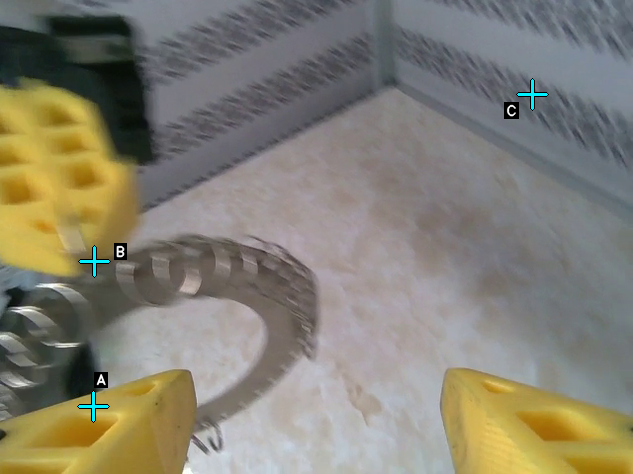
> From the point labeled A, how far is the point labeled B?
about 6.6 cm
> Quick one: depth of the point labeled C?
about 60.2 cm
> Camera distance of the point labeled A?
about 7.2 cm
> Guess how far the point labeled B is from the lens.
about 12.6 cm
